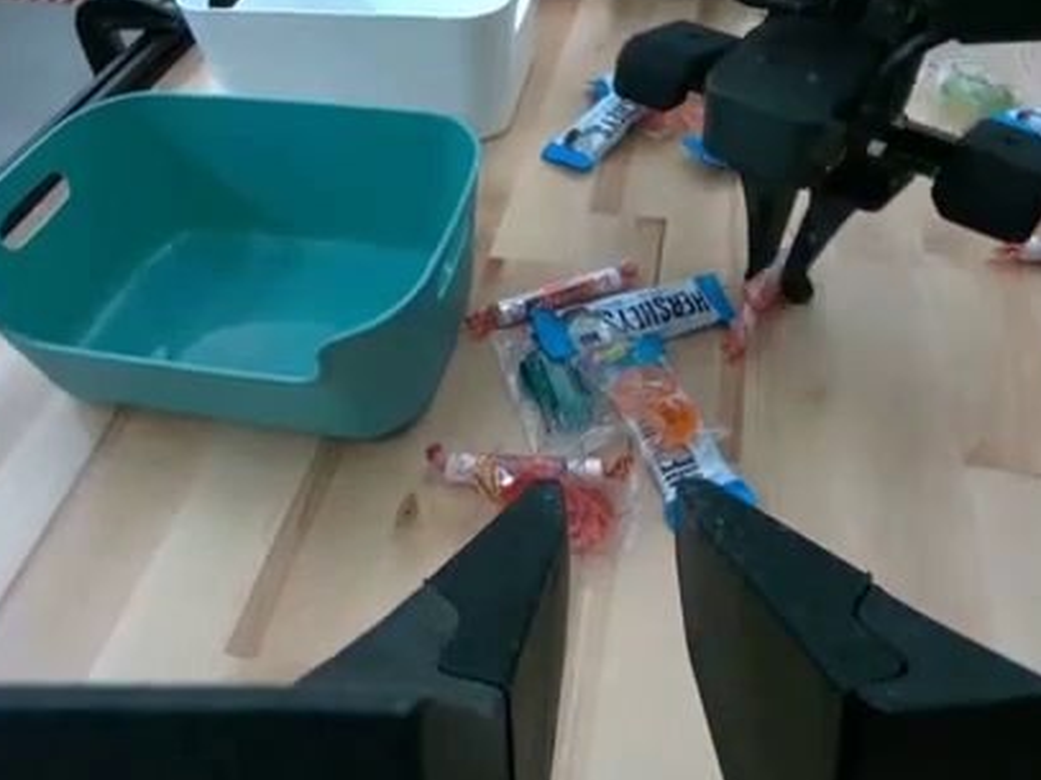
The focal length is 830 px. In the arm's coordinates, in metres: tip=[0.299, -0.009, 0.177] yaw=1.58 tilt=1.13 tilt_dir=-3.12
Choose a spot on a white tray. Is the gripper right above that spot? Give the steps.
White tray: at (395, 31)
Spot straight below the gripper: below the image
Error right in the image ~ -0.095 m
Error up in the image ~ 0.376 m
Image right, in the arm's axes = (cos(yaw), sin(yaw)) = (cos(1.58), sin(1.58)) = (-0.009, 1.000)
Image up, in the arm's axes = (-sin(yaw), cos(yaw)) = (-1.000, -0.009)
Move = error right * image right + error up * image up = -0.095 * (-0.009, 1.000) + 0.376 * (-1.000, -0.009) = (-0.375, -0.098) m
New position = tip + move = (0.299, -0.009) + (-0.375, -0.098) = (-0.076, -0.107) m
Length of the move = sqrt((-0.375)**2 + (-0.098)**2) = 0.388 m
Lined up (within 0.02 m)? 0.388 >= 0.02, so no
